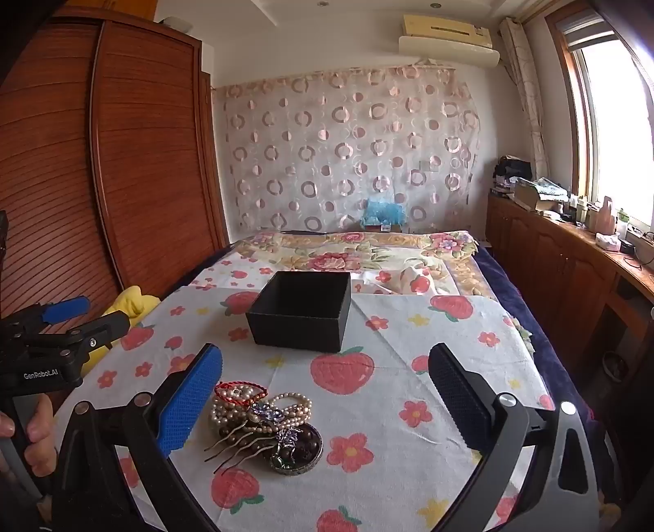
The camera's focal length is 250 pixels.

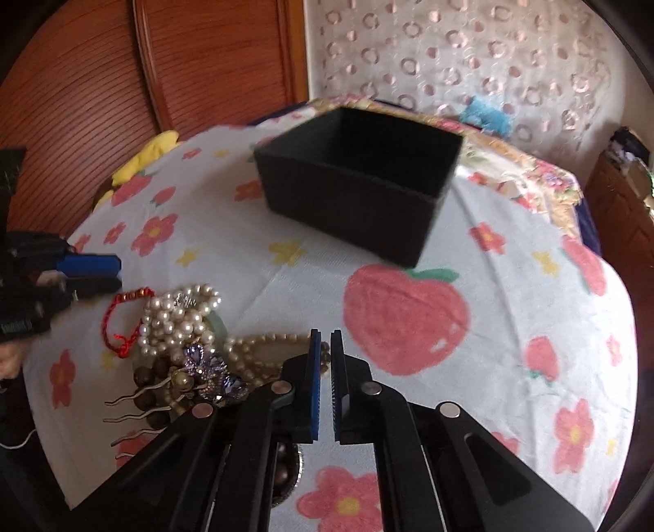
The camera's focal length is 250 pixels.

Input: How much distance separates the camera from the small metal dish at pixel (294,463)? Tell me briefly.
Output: Its depth is about 8.7 cm.
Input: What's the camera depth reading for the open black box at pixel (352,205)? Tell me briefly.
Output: 14.4 cm from the camera.
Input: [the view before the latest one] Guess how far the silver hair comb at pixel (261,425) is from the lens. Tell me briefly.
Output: Around 20.4 cm.
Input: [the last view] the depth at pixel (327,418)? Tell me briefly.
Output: 10.8 cm, roughly.
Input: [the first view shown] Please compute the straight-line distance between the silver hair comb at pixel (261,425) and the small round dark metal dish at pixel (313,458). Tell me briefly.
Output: About 5.8 cm, straight-line.
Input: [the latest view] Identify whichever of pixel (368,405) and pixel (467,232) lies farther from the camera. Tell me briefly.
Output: That's pixel (467,232).
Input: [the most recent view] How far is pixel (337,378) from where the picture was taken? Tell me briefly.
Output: Depth: 8.4 cm.
